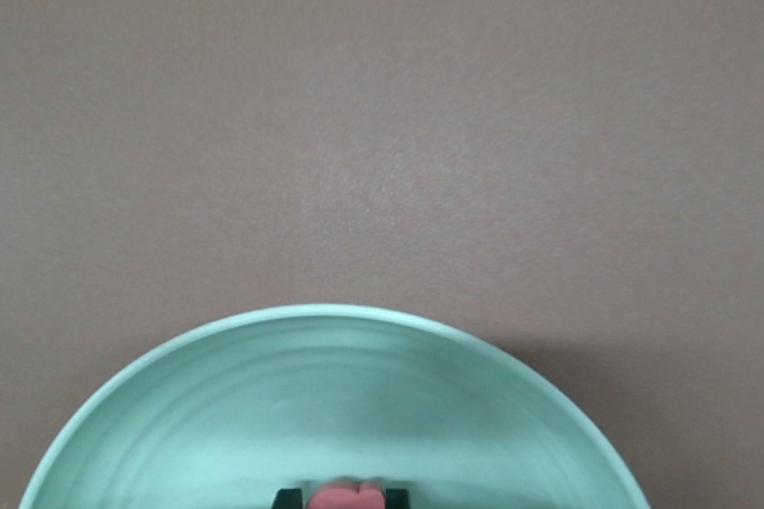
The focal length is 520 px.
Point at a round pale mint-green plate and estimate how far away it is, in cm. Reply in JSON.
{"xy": [305, 396], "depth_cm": 16.6}
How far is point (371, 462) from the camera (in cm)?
16.7
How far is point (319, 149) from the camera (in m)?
0.17
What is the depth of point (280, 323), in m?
0.15
